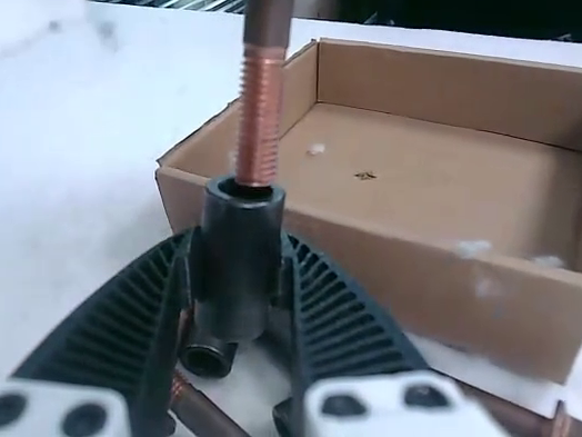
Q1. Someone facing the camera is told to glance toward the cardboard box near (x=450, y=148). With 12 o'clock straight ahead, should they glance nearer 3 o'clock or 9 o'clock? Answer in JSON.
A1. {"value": "9 o'clock"}

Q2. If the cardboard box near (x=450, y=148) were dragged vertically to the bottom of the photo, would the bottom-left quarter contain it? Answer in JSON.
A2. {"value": "no"}

